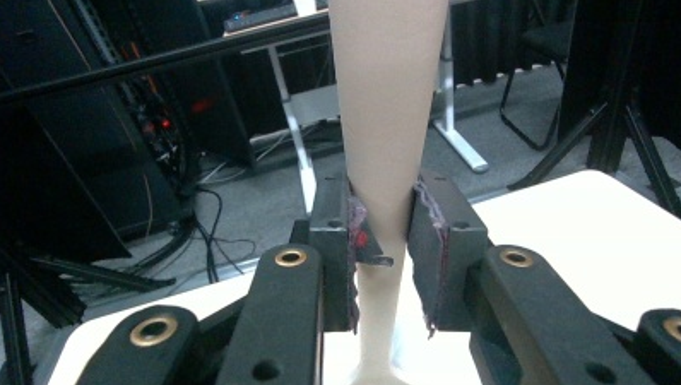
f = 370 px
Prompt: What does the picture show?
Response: A black robot gripper has its jaws around a tall, pale beige object over a white table, with cables, dark equipment and furniture legs on a grey floor behind.

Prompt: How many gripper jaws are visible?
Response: Two

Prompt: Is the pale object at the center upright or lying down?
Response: Upright

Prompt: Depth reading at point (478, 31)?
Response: 2.2 meters

